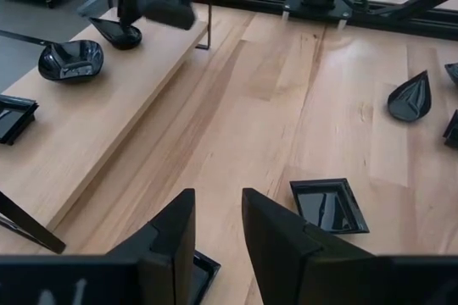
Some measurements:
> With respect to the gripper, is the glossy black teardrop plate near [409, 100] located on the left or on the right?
It's right for the glossy black teardrop plate near [409, 100].
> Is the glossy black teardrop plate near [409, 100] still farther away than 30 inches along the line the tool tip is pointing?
no
